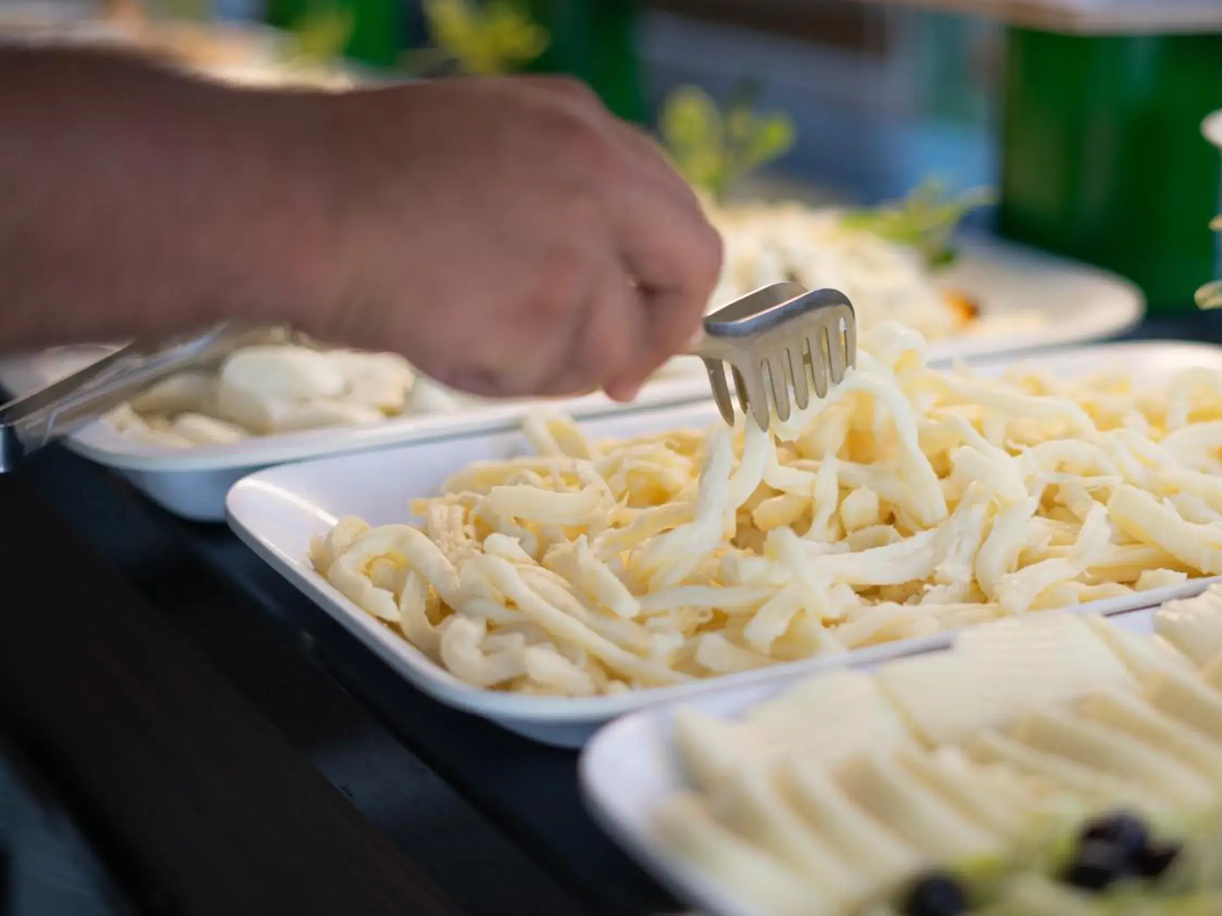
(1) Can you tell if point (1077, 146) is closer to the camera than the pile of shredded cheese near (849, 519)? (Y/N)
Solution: N.
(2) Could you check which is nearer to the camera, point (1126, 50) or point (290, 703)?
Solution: point (290, 703)
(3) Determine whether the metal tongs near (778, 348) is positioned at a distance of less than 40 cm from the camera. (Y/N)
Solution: N.
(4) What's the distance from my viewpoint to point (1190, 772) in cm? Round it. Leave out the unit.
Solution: 65
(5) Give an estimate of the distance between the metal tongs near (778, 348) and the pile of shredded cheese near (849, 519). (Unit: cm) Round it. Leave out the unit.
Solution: 6
